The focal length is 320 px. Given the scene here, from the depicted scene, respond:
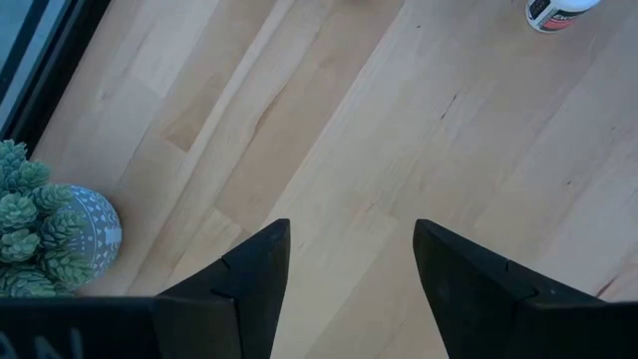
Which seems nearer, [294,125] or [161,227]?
[294,125]

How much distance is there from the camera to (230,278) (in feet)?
0.217

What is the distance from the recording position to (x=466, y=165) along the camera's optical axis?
0.812ft

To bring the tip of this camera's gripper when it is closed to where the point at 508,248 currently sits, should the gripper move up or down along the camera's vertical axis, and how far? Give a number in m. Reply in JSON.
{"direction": "down", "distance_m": 0.031}

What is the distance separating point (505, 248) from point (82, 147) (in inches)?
15.32

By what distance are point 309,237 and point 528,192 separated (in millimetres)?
173

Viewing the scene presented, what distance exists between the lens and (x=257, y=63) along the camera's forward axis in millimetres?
277

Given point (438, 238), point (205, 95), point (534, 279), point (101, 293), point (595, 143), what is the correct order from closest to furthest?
point (534, 279) < point (438, 238) < point (595, 143) < point (205, 95) < point (101, 293)

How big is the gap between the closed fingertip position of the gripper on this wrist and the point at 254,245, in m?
0.038

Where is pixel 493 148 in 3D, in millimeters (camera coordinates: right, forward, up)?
(131, 244, 26)

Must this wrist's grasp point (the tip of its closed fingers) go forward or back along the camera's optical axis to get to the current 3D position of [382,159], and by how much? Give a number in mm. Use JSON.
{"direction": "forward", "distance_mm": 149}

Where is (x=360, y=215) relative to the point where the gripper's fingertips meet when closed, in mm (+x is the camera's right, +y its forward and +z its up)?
(21, 153, -8)

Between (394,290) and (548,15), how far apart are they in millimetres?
224

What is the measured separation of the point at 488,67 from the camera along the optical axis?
0.798 ft

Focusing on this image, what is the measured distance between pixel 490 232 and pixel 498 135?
0.244ft

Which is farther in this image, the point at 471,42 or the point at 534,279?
the point at 471,42

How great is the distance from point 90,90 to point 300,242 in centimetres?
25.2

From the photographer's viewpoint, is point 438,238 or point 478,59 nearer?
point 438,238

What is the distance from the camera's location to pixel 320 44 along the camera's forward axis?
266 millimetres

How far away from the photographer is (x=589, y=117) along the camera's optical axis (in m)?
0.231

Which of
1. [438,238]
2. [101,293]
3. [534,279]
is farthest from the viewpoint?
[101,293]

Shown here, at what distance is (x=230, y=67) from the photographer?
281mm

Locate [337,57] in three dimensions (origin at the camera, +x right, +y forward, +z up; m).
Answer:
(0.013, 0.264, 0.102)

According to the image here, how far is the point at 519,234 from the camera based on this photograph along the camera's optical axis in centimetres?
24.1

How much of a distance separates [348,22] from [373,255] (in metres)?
0.191

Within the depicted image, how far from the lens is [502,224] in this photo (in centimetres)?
24.3

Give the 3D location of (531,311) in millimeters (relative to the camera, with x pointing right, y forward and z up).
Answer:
(36, 54, -22)
